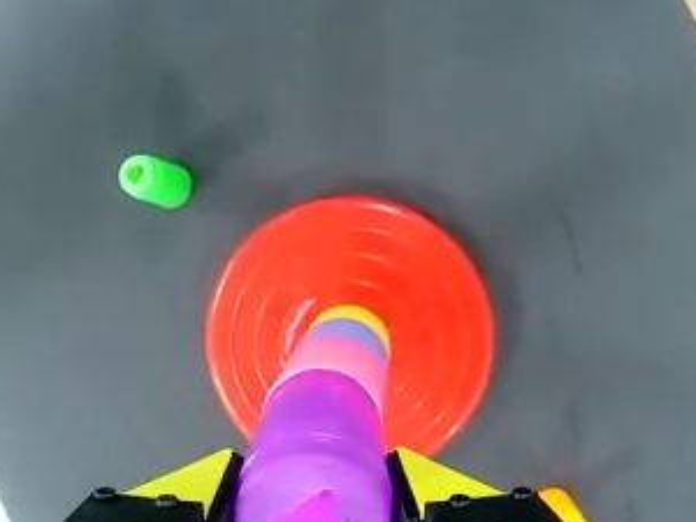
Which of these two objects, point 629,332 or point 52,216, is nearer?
point 629,332

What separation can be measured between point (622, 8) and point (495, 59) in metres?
0.117

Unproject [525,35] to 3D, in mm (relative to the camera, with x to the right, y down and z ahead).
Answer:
(117, -149, 285)

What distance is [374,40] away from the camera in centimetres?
29.2

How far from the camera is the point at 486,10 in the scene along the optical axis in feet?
0.939

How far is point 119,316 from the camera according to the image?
303 millimetres

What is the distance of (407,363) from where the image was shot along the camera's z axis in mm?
269

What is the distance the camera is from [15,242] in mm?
310

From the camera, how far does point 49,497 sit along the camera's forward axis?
0.308 meters

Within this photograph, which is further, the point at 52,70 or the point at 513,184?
the point at 52,70

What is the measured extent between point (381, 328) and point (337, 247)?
51 millimetres

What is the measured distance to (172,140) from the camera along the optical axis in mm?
301

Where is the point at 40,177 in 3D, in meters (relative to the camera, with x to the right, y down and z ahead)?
(-0.226, -0.064, 0.308)

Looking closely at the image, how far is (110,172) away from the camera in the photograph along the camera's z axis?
30.4 cm

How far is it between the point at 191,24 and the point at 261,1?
0.167 ft

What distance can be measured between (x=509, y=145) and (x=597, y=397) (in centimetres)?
17.2

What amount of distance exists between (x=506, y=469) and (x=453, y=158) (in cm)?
20.1

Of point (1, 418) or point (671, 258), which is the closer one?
point (671, 258)

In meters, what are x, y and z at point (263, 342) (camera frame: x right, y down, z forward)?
(-0.048, 0.046, 0.272)

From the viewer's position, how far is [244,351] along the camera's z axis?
27.3 centimetres

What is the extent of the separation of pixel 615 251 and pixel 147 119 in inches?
12.57
